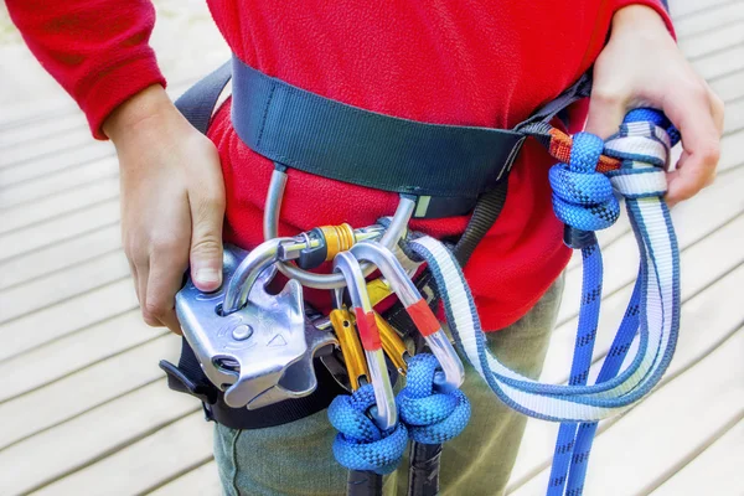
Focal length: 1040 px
### The blue rope loop seen at (x=583, y=187) — real length in cm? Round it.
approximately 6 cm

### How long is the carabiner seen at (x=368, y=337) at its longest point in cm? Round it.
approximately 11 cm

### How wide is the blue rope loop seen at (x=583, y=187) from the gripper's point of view in cm? Round it.
approximately 4 cm

### The blue rope loop seen at (x=583, y=187) from the carabiner seen at (x=368, y=337), distance in cm? Round it.
approximately 18 cm

